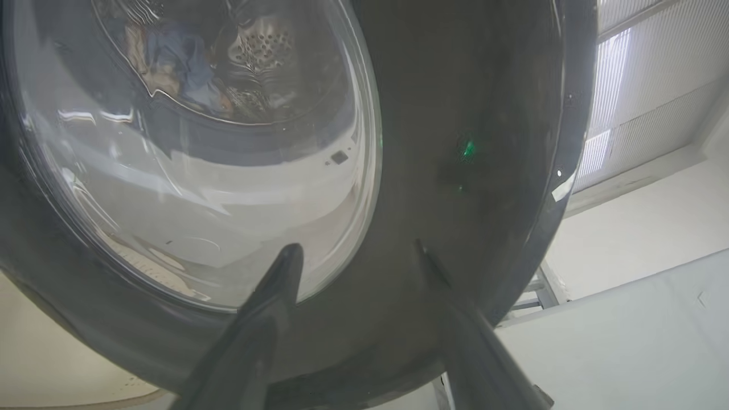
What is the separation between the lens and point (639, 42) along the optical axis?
1.195 ft

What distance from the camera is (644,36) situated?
13.99 inches

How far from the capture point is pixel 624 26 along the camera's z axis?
34.5cm

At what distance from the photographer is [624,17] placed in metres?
0.336

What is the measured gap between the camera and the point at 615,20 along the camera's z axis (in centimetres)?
34.0
